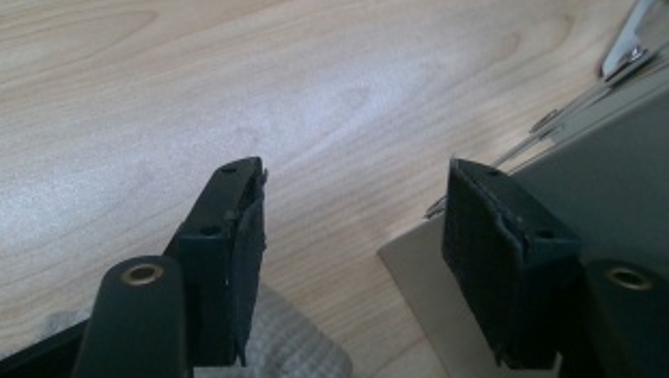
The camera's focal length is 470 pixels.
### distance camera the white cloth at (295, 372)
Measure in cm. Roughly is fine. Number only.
11

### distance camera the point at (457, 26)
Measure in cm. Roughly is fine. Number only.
21

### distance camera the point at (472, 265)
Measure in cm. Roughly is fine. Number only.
9

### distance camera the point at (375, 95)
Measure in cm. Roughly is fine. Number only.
19

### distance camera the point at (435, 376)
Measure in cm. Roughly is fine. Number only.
17

